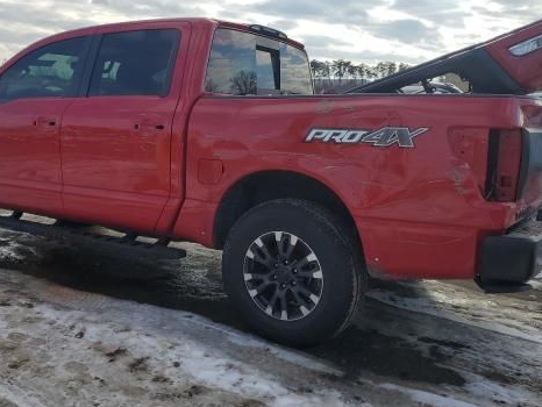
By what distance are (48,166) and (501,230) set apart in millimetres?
3345

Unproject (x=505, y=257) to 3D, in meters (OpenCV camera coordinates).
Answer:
(1.16, 0.27, 3.07)

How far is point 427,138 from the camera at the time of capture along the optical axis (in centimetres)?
314

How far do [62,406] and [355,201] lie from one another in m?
1.85

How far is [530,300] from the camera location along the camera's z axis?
4.97 m

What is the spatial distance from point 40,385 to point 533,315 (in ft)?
11.5

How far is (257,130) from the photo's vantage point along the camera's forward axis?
3642mm

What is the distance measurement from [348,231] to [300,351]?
767 millimetres

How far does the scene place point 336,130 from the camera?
11.1ft

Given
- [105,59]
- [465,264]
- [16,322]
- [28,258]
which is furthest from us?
[28,258]

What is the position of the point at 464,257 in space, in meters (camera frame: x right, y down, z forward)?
(1.00, 0.28, 3.17)

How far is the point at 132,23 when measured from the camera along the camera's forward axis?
14.6 ft

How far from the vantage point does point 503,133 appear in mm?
3075

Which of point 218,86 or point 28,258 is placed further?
point 28,258

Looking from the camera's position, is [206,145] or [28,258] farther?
[28,258]

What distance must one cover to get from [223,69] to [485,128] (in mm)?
1951

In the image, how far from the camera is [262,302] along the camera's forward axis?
3.70 meters

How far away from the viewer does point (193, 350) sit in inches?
137

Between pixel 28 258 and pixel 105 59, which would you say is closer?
pixel 105 59

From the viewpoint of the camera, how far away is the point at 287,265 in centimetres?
360

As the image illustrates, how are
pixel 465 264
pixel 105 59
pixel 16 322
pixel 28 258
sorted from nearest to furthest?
1. pixel 465 264
2. pixel 16 322
3. pixel 105 59
4. pixel 28 258

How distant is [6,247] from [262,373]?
367 centimetres

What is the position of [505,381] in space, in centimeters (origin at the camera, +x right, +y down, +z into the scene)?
(128, 97, 339)
